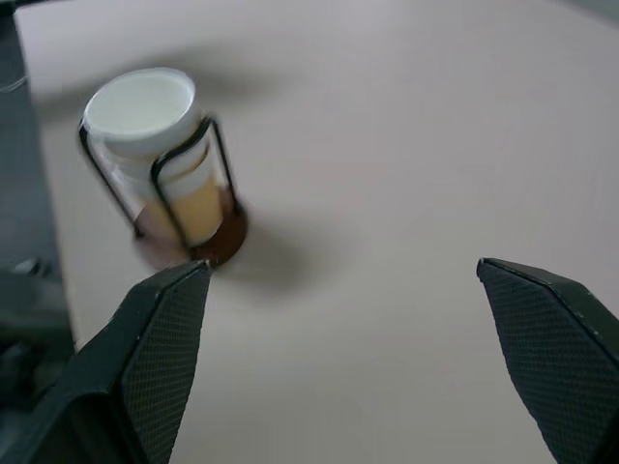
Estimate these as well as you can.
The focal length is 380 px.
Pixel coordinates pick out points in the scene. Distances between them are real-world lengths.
Query: The spot at x=143, y=269 is how far from the spot at x=148, y=307?
Result: 0.278 metres.
Query: How far from the spot at x=181, y=303 is the spot at x=517, y=294?
Result: 0.074 metres.
Query: Say whether the spot at x=143, y=269 sits closer to the lens than the spot at x=181, y=303 does. Write 1 for yes and 0 for no.
Result: 0
Query: distance camera the spot at x=189, y=291
Result: 0.084 metres.
Query: Identify the one closer to the camera: the spot at x=148, y=307 or the spot at x=118, y=163.
Result: The spot at x=148, y=307.
Query: Tell me how far it is between the spot at x=189, y=106 and the spot at x=189, y=291.
Result: 0.175 metres.
Query: Compute the depth of the spot at x=517, y=294 in camera coordinates.
Result: 0.085 metres.
Query: Depth of the spot at x=189, y=106 from the viewer?
Result: 0.229 metres.
